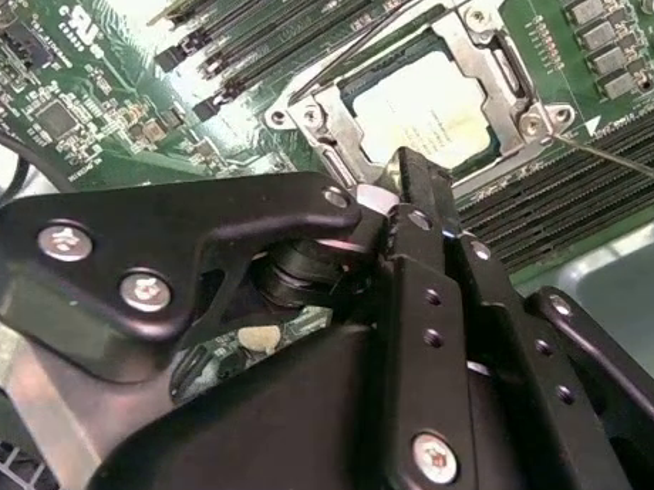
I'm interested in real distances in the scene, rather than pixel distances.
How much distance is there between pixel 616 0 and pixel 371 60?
9.0cm

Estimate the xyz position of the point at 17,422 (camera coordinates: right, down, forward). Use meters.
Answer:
(-0.042, 0.024, 0.081)

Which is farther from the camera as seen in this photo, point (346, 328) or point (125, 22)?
point (125, 22)

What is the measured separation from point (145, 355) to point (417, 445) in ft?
0.111

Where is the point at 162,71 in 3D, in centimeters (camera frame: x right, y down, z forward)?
(-6.1, -6.5, 21.3)

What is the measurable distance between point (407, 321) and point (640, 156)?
0.177 m

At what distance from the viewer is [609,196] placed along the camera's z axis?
0.222m

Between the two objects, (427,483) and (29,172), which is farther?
(29,172)

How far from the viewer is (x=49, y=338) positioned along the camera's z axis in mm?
71

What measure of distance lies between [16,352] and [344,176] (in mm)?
162

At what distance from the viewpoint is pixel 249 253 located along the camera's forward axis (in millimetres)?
99

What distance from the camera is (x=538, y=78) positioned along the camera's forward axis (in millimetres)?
203

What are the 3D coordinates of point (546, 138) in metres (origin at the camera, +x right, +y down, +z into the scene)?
(0.086, -0.042, 0.212)

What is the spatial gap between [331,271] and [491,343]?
0.111 feet

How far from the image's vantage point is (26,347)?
0.071 m

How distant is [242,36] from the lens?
0.662 ft

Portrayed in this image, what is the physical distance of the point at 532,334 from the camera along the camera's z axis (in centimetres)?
9.6

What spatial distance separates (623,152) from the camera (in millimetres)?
213

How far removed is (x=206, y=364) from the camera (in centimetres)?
30.3

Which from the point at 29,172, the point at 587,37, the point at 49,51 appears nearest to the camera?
the point at 587,37

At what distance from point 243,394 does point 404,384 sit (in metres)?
0.020

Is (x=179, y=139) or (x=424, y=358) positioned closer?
(x=424, y=358)

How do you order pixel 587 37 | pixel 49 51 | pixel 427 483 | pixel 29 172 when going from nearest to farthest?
1. pixel 427 483
2. pixel 587 37
3. pixel 49 51
4. pixel 29 172
